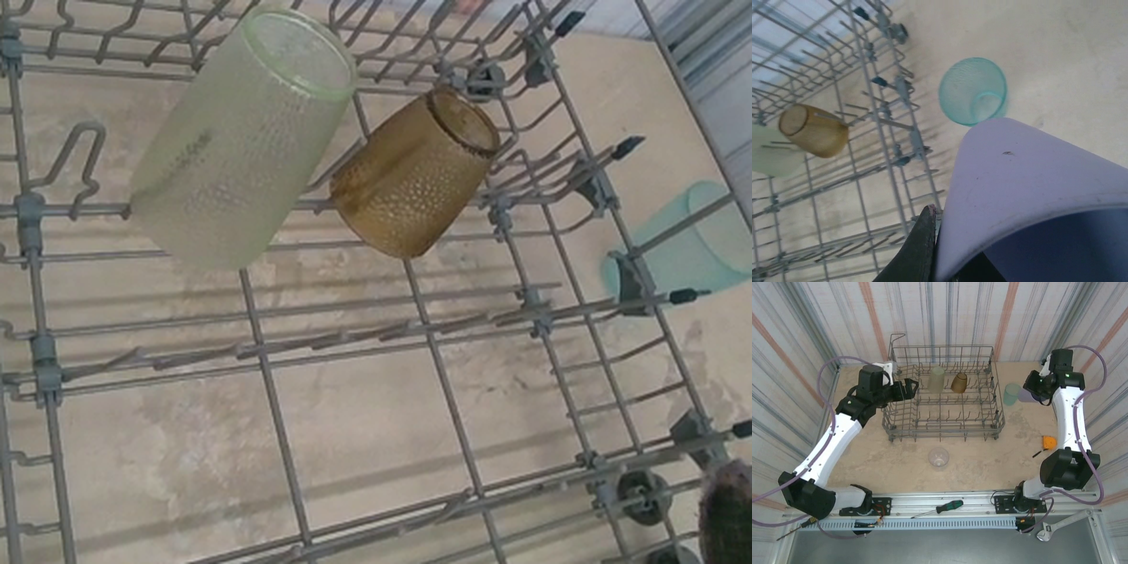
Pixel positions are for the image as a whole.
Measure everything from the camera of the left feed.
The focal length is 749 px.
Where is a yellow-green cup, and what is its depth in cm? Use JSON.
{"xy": [241, 138], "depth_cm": 31.8}
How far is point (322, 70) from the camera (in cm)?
32.9
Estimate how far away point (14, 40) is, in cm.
40.4
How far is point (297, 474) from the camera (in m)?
0.371
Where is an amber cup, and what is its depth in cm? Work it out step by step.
Pixel: (419, 172)
Endpoints: (358, 236), (479, 108)
Size in pixels = sqrt((479 - 358)^2 + (236 - 108)^2) = 176 px
Physical size: about 9.8 cm
Depth = focal length * physical size / size in pixels = 749 * 9.8 / 176 = 41.7 cm
